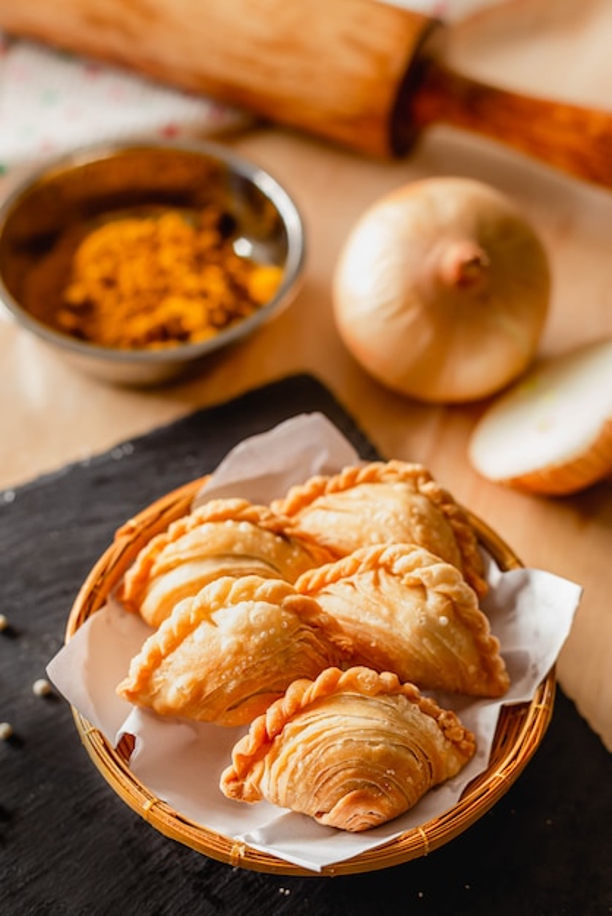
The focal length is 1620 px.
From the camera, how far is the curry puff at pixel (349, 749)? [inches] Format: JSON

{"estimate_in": 20.3}

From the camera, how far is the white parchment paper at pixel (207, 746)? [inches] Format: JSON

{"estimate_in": 22.0}

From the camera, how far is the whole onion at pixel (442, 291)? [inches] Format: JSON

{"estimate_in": 26.6}

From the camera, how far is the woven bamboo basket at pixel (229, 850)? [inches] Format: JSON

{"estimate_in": 20.4}

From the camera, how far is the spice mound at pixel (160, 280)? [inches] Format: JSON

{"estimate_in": 29.2}

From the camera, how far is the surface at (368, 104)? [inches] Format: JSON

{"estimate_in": 31.9}

